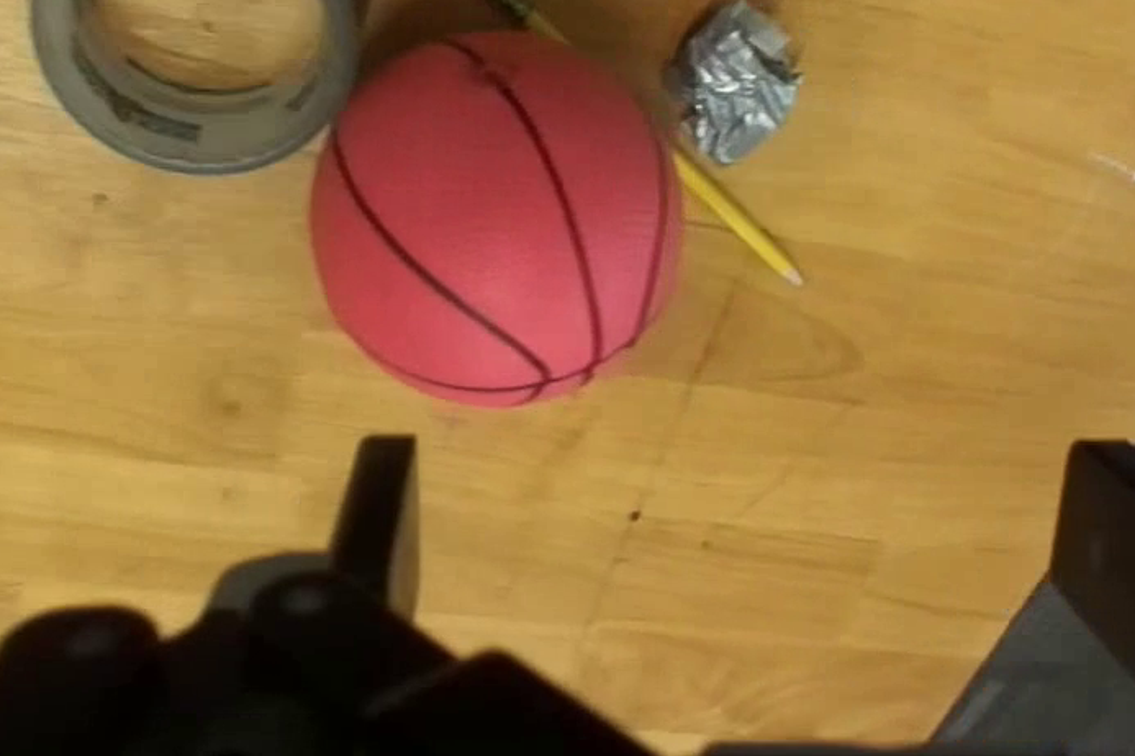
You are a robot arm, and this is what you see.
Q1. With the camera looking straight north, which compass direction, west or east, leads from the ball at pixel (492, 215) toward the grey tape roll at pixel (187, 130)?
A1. west

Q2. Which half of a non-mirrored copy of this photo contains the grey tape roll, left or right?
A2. left

